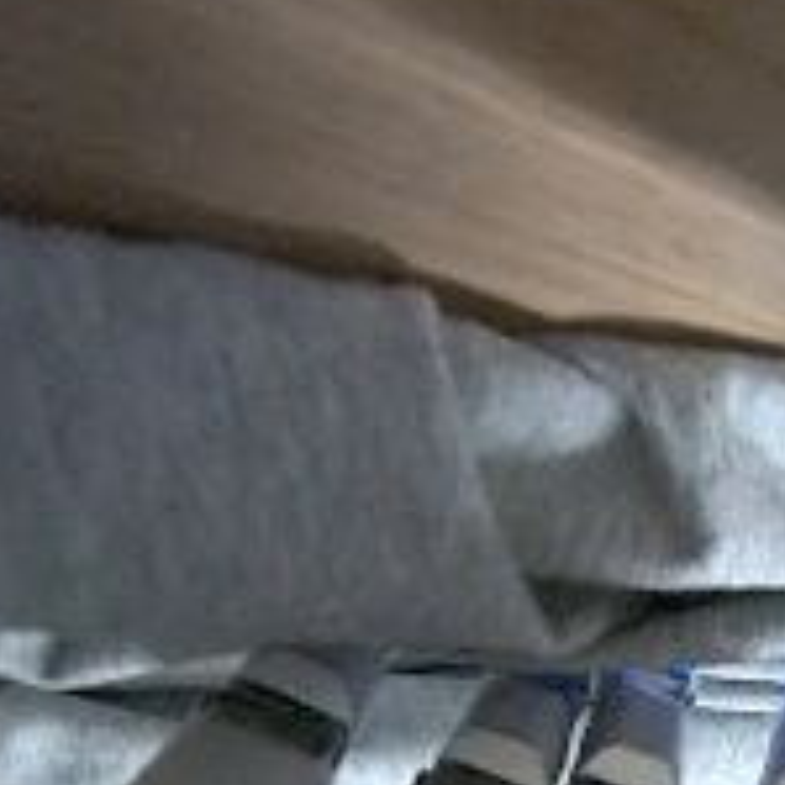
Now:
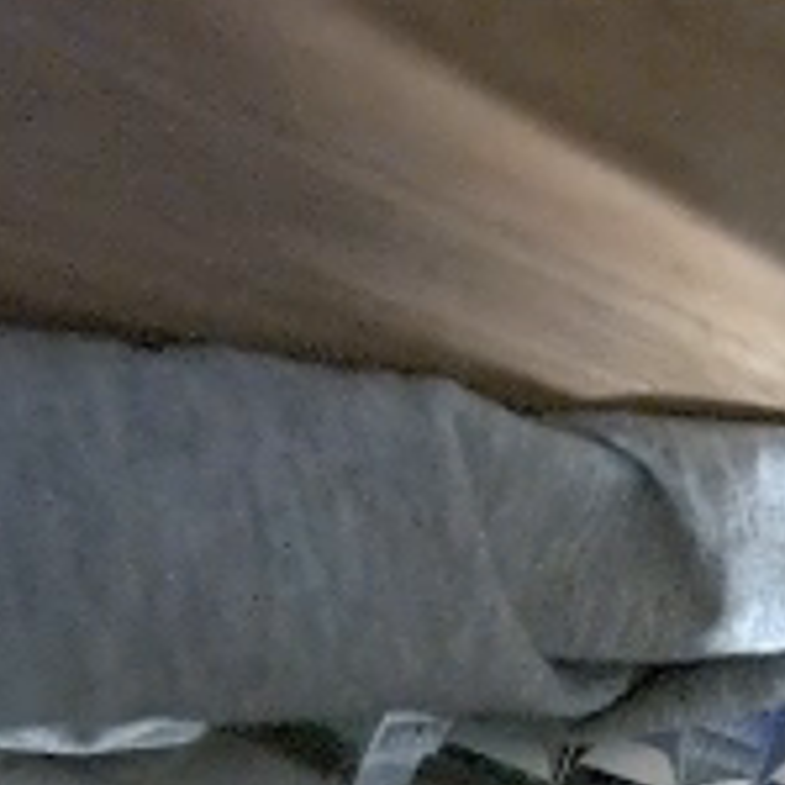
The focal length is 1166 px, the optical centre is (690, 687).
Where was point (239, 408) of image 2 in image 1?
moved
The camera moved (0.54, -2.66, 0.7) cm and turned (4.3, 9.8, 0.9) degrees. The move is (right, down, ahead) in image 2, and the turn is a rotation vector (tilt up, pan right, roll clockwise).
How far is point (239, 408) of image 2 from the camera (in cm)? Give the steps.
In image 1: it moved, so can't triangulate
Estimated depth ≈ 8.4 cm
